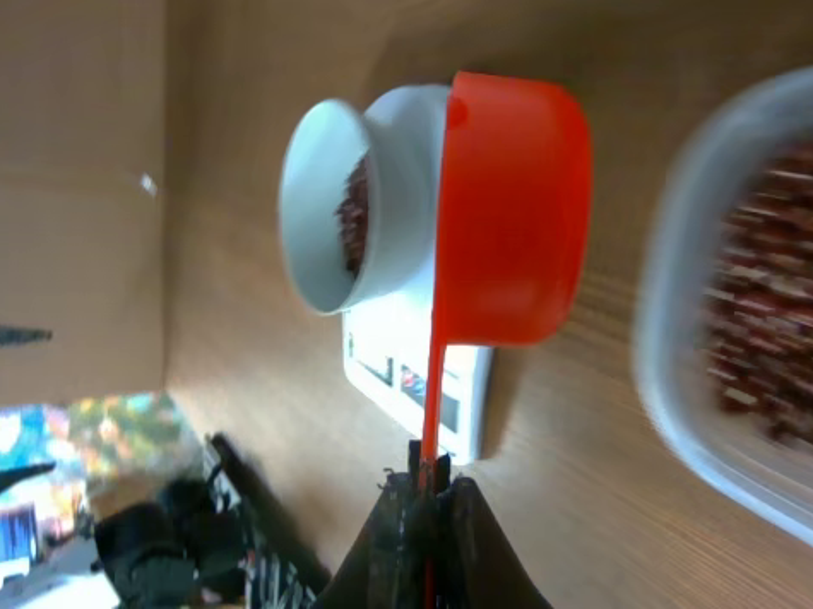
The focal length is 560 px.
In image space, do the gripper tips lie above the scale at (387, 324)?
Nope.
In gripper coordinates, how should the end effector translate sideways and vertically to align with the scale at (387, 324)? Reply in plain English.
Move the gripper 0.040 metres left and 0.104 metres down.
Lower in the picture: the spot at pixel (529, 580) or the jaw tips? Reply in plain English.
In the picture, the spot at pixel (529, 580) appears lower than the jaw tips.
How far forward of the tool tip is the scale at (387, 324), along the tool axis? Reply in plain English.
0.273 metres along the approach axis.
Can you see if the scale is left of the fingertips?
yep
